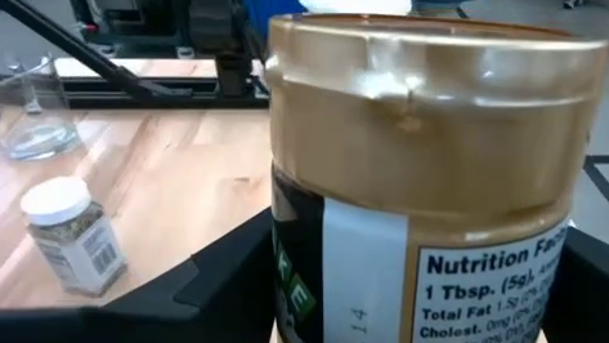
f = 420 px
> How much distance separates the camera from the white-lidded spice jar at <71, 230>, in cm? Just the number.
34.2
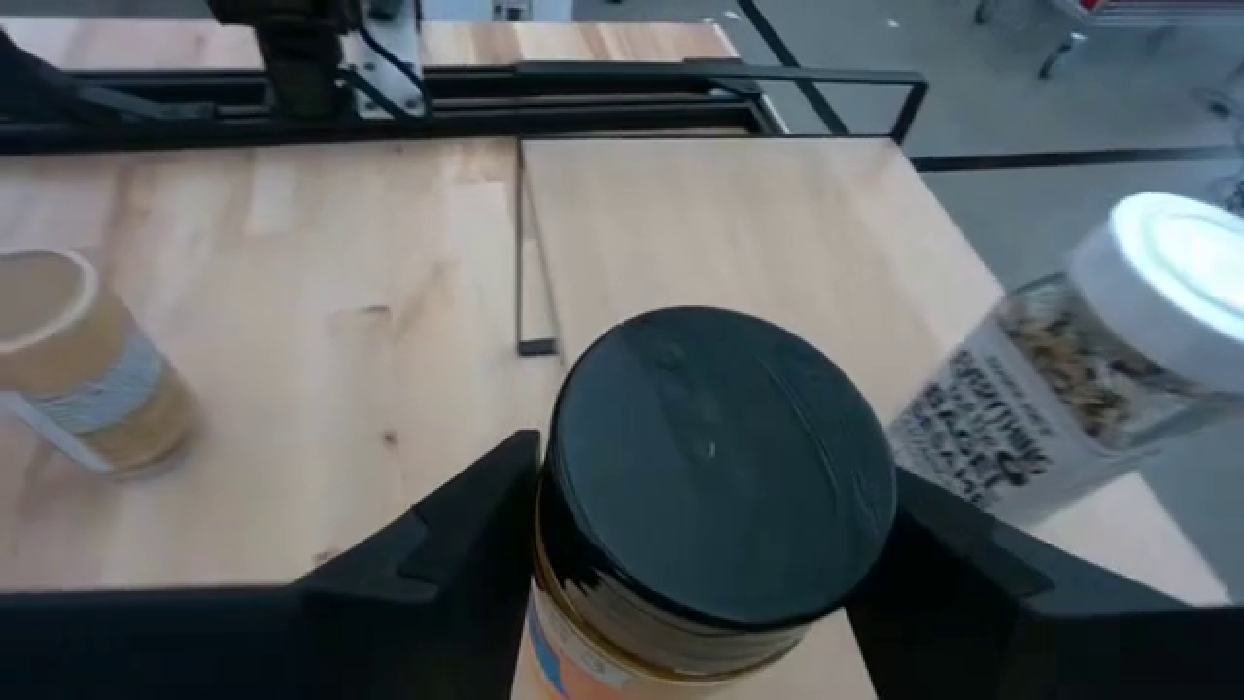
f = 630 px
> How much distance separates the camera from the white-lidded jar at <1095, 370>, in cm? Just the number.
12.9
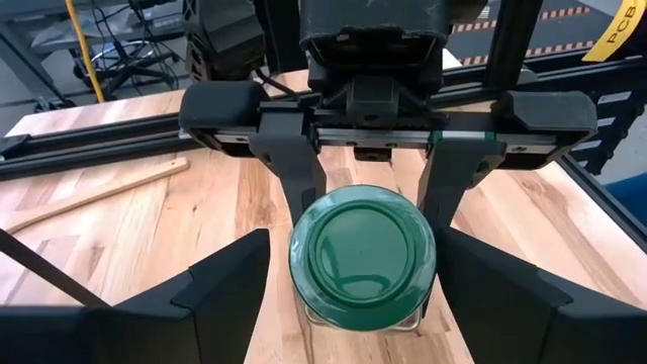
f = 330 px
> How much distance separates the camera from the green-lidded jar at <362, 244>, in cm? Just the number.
9.8
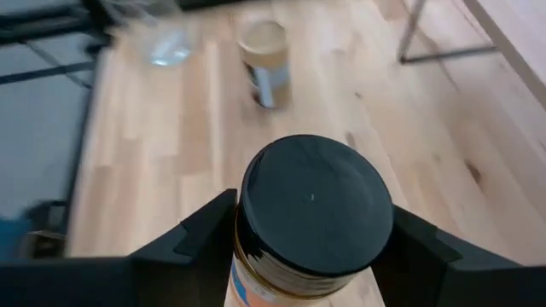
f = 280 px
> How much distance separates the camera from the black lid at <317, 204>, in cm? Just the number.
7.5
